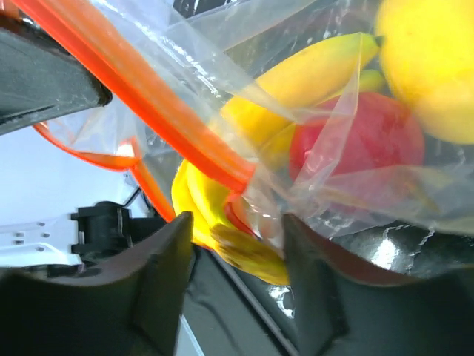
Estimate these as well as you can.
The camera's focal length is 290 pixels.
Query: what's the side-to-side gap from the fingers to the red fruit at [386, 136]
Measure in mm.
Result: 95 mm to the right
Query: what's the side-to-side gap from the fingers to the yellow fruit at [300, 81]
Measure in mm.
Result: 43 mm to the right
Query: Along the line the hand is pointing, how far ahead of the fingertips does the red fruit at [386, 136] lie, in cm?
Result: 5.8 cm
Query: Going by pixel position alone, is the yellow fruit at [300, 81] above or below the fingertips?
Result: above
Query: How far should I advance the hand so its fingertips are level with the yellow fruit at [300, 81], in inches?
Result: 3.8 in
